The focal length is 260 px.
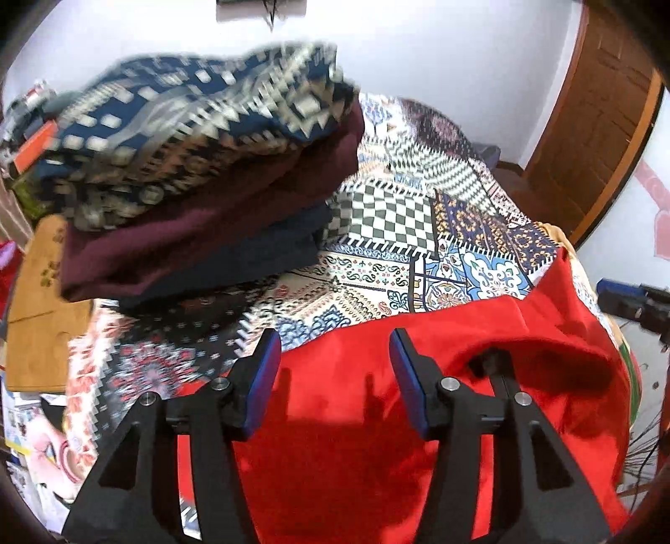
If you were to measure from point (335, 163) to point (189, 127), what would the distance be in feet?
0.397

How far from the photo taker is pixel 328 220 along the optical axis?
22.6 cm

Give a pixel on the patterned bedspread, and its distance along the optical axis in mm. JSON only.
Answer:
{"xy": [377, 234], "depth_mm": 311}

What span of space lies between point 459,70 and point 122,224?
1.700 metres

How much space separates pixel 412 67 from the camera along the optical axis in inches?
40.46

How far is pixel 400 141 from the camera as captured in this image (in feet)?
1.646

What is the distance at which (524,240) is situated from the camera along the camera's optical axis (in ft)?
1.298

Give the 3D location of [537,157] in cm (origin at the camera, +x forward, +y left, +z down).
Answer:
(144.6, -163.8, -91.5)

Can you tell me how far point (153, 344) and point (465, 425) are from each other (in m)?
0.260

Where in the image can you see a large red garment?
[377, 439]

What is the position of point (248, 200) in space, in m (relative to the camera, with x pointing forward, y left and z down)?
(0.158, 0.057, -0.046)

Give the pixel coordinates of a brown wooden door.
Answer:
(586, 138)

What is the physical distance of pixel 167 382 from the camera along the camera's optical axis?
183mm

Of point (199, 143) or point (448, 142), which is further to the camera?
point (448, 142)

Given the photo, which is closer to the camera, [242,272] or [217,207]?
[217,207]

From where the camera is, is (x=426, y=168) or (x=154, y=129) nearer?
(x=154, y=129)

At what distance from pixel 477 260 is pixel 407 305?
0.518 ft

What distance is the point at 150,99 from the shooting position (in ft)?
0.293

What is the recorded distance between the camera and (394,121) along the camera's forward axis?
21.03 inches

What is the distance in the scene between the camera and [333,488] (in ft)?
0.312
